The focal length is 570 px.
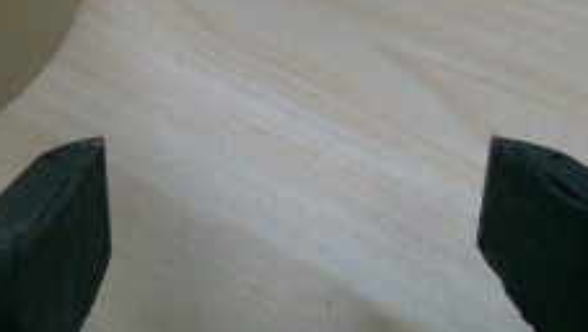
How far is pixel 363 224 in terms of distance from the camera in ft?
0.445

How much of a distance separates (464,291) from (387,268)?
0.058 ft

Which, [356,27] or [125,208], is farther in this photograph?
[356,27]

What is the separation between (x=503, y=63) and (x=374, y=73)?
3.9cm

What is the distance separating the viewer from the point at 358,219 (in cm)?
13.6

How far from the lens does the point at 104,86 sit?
146mm

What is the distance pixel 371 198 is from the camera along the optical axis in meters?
0.139

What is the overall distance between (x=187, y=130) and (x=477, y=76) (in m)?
0.084

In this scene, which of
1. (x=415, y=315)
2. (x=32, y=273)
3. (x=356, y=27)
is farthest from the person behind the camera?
(x=356, y=27)

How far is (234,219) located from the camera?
132 millimetres

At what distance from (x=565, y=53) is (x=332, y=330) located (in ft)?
0.368

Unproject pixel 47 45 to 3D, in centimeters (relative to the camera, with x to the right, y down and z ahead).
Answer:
(-6.6, -3.2, 14.4)

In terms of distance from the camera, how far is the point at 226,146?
141 millimetres

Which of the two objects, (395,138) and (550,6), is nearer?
(395,138)

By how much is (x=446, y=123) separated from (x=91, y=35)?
101mm

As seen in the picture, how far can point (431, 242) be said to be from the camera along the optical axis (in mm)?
136

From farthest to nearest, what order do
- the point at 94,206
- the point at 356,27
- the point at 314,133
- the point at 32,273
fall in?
the point at 356,27
the point at 314,133
the point at 94,206
the point at 32,273

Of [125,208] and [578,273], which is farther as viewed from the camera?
[125,208]

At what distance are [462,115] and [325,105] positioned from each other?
0.123 ft

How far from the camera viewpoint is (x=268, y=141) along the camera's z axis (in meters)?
0.144

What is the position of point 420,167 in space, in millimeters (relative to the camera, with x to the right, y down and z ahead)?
(32, 0, 146)

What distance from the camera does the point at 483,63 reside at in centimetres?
16.7

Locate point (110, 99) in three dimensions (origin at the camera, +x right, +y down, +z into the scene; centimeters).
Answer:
(-4.8, -1.7, 14.4)
